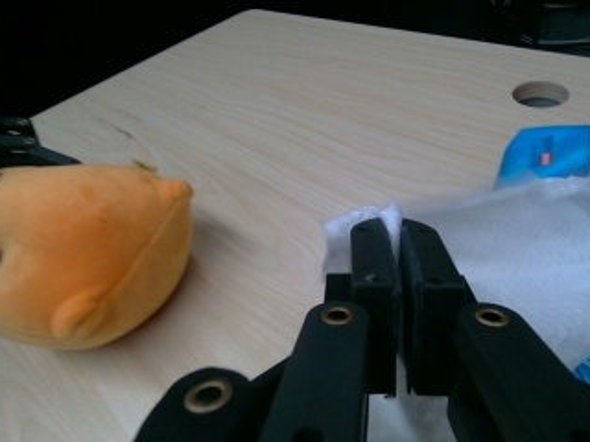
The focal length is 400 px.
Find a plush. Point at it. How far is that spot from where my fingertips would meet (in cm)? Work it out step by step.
Where the fingertips would meet: pixel (381, 251), depth: about 11.2 cm
Plush: pixel (85, 225), depth: about 20.9 cm
Ahead = object depth - fingertip depth = 20.9 - 11.2 = 9.7 cm
Right of the fingertips: about -14.7 cm
Down from the fingertips: about -0.7 cm
Total distance = sqrt(ahead^2 + right^2 + down^2) = sqrt(9.7^2 + (-14.7)^2 + (-0.7)^2) = 17.6 cm
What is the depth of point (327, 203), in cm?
31.7
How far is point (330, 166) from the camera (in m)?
0.348
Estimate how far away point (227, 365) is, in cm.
23.4
